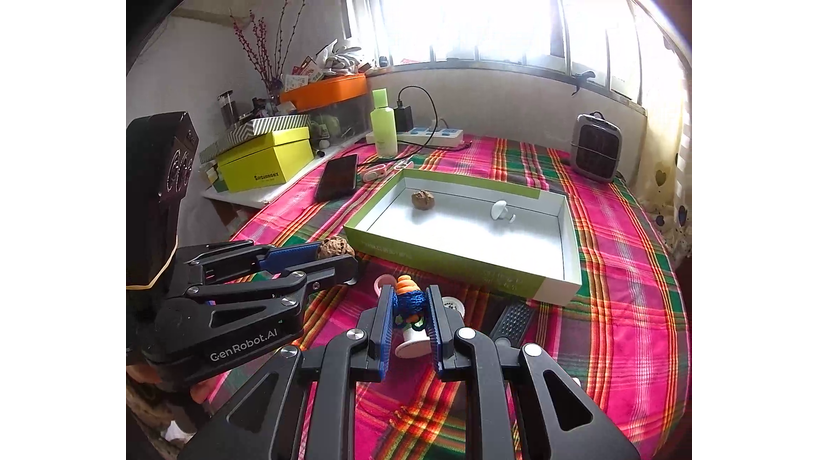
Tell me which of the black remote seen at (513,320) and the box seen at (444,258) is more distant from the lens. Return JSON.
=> {"value": "box"}
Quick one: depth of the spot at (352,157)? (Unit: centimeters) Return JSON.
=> {"value_cm": 44.3}
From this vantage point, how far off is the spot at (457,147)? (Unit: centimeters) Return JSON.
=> {"value_cm": 46.8}
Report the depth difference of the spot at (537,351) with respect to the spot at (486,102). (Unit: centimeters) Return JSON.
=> {"value_cm": -45.9}
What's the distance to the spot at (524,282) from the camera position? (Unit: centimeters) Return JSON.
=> {"value_cm": 16.4}
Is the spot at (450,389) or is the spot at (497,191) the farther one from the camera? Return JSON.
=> {"value": "spot at (497,191)"}
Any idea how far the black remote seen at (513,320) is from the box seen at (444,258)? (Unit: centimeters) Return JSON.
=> {"value_cm": 8.0}
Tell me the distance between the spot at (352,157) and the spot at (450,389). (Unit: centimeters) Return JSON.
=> {"value_cm": 44.9}
